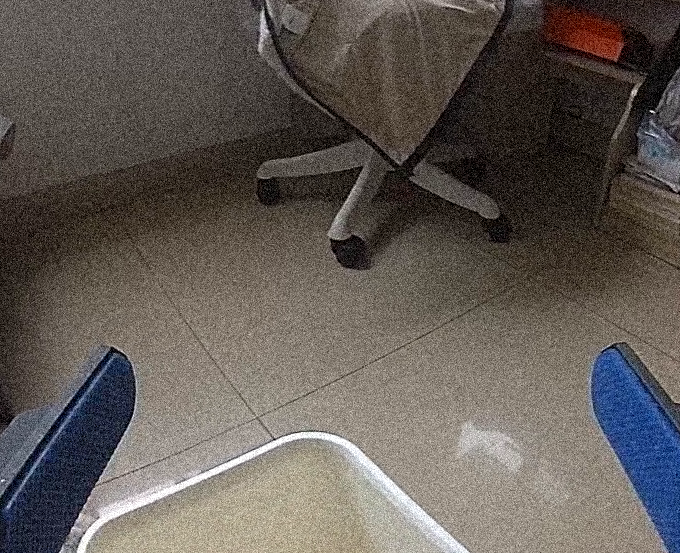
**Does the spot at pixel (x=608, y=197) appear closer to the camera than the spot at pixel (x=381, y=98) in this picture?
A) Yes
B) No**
B)

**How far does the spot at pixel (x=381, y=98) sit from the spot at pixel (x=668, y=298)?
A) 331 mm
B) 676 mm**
B)

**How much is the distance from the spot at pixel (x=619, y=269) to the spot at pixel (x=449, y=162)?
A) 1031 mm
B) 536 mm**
B)

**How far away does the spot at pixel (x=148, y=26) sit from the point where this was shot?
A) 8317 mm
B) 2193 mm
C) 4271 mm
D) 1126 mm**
D)

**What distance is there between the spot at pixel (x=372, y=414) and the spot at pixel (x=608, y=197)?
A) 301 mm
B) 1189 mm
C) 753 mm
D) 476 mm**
C)

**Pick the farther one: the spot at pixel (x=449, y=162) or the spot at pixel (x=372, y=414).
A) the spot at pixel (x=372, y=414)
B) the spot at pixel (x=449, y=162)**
B)

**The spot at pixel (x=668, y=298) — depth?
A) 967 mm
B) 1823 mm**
A)

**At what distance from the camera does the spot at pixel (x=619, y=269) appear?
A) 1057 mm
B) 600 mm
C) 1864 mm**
A)

